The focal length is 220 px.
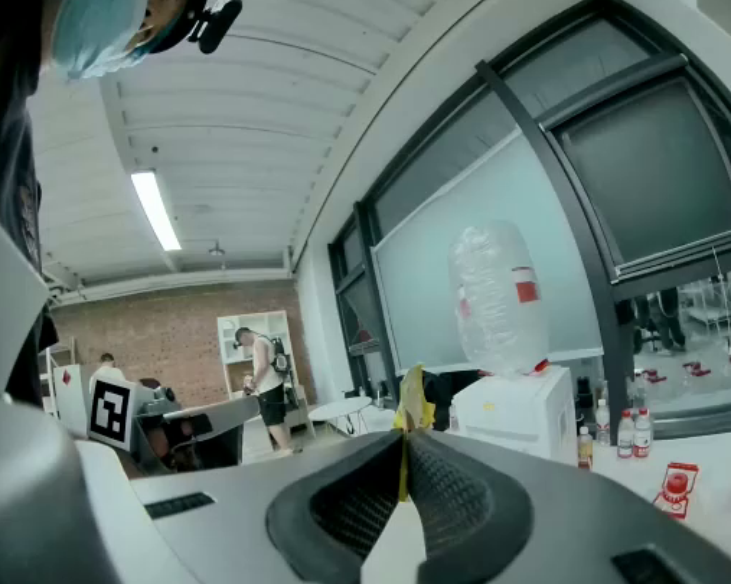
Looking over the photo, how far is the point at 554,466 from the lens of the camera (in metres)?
0.043

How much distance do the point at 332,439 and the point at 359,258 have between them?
2490 millimetres

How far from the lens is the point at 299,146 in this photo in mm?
2101

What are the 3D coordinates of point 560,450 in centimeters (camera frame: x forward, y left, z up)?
(36.9, -54.3, -44.8)

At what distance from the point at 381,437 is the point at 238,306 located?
14.222 ft

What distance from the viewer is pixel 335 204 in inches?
104.11

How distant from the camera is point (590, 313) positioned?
0.681 meters

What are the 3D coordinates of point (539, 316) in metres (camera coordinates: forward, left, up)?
(0.507, -0.503, -0.060)

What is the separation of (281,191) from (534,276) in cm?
290.6

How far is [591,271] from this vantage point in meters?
0.630

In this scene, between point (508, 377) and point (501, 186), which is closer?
point (508, 377)

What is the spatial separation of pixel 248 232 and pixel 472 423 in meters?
3.743

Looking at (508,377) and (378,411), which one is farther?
(378,411)

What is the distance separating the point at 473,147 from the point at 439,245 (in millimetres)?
796

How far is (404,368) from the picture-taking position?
2.025 meters

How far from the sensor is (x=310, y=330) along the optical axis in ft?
11.874

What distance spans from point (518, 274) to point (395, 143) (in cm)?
189.5

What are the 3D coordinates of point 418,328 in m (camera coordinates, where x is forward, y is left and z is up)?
(1.822, -0.458, -0.310)

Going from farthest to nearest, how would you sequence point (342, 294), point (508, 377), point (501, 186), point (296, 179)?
point (342, 294) > point (296, 179) > point (501, 186) > point (508, 377)

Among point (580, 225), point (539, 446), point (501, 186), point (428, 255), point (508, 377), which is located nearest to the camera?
point (539, 446)

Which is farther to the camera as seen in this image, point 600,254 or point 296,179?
point 296,179

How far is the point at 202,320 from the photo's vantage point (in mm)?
3434

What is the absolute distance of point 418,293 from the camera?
1.813 metres
